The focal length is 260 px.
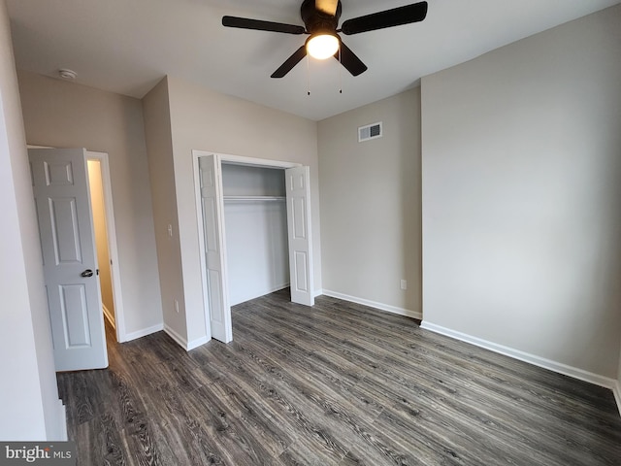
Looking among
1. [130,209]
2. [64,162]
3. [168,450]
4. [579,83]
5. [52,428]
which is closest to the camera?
[52,428]

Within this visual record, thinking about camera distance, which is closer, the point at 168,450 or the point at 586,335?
the point at 168,450

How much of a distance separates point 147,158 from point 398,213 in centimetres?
318

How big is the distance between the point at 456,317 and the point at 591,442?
126 centimetres

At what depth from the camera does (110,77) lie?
2520 mm

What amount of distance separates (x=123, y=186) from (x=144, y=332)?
68.5 inches

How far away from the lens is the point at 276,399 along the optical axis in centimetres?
202

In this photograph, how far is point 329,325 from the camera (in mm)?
3219

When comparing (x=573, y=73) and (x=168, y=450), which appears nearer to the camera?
(x=168, y=450)

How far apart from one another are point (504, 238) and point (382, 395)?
71.0 inches

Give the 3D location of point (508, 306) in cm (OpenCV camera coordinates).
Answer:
(189, 70, 244)

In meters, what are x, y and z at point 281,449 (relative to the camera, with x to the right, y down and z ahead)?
(-0.18, 1.36, 1.61)

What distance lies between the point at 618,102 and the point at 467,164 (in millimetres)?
1008

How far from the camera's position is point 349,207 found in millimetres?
3844

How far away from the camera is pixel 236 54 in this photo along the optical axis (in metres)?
2.28

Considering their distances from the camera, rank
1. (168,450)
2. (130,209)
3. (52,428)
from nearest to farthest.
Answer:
(52,428)
(168,450)
(130,209)

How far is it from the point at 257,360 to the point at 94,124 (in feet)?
9.84

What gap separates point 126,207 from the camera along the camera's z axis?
2.95 m

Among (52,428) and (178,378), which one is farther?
(178,378)

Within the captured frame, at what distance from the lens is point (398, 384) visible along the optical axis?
7.02 ft

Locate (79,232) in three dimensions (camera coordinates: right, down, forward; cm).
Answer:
(-222, 0, 246)

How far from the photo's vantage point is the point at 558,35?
6.71 feet

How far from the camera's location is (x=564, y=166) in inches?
82.3
